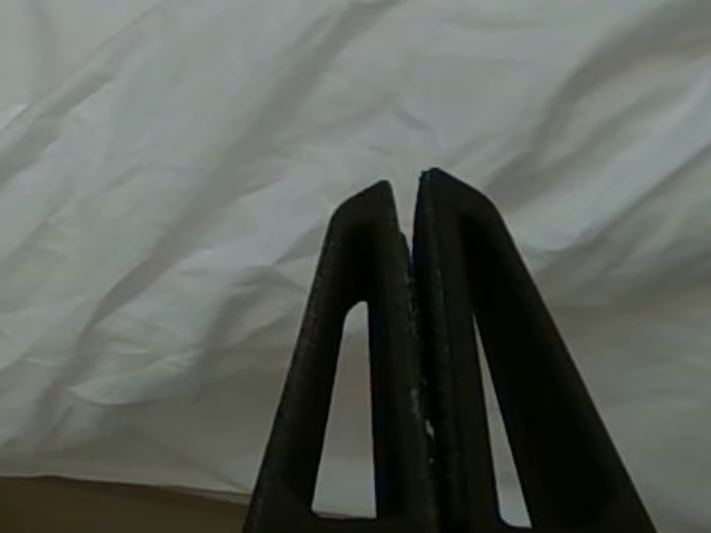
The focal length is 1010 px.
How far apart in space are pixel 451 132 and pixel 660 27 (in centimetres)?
8.7

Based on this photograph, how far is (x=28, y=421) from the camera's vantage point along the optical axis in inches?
17.08

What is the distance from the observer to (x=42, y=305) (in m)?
0.398

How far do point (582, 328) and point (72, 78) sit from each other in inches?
10.44

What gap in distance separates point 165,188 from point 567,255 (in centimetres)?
15.6

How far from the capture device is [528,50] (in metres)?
0.363

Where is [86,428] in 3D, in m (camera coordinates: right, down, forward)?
(-0.117, 0.070, 0.443)

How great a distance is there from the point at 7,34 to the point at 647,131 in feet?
1.048

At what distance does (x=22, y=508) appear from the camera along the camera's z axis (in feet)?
2.719

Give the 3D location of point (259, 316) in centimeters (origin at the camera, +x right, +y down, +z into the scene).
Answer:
(-3.7, 1.9, 39.8)

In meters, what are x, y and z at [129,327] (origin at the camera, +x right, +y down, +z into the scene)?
(-0.089, 0.024, 0.401)

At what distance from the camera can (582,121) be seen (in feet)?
1.253

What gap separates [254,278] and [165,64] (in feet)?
0.286

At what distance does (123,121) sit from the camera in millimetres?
381

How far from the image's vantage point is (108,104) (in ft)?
1.253

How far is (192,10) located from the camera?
0.378m

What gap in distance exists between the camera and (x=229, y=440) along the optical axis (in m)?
0.563
